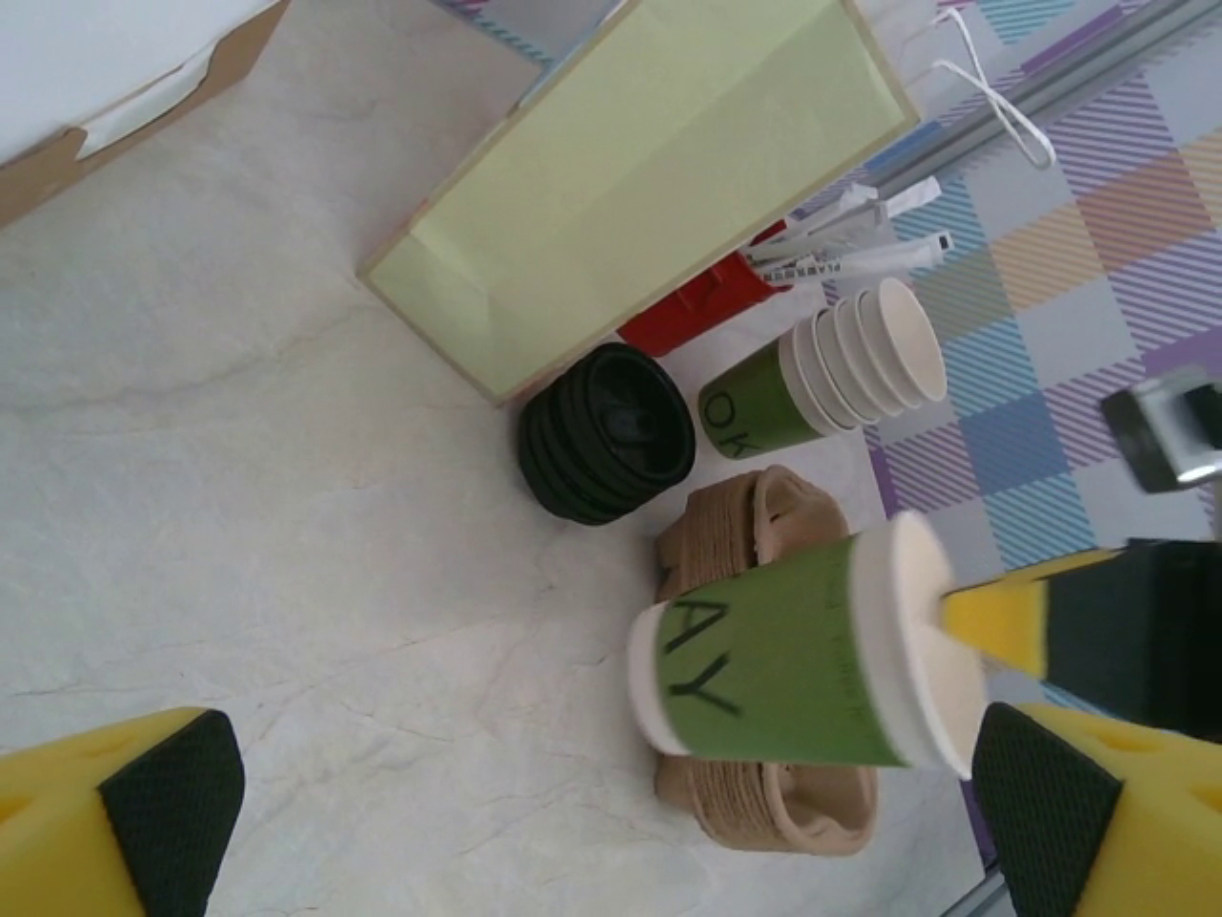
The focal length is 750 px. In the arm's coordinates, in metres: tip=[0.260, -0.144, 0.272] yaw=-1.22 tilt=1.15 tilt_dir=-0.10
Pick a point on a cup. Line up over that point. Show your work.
Cup: pixel (816, 658)
Where the gripper would land: (78, 830)
Error right in the image: about 0.156 m
Error up in the image: about 0.049 m
Image right, in the arm's axes = (cos(yaw), sin(yaw)) = (cos(-1.22), sin(-1.22)) = (0.344, -0.939)
Image up, in the arm's axes = (-sin(yaw), cos(yaw)) = (0.939, 0.344)
Move = error right * image right + error up * image up = 0.156 * (0.344, -0.939) + 0.049 * (0.939, 0.344) = (0.100, -0.130) m
Goal = tip + move = (0.260, -0.144) + (0.100, -0.130) = (0.360, -0.274) m
Distance to move = sqrt(0.100^2 + (-0.130)^2) = 0.164 m
Lined up already (within 0.02 m)? 0.164 >= 0.02, so no
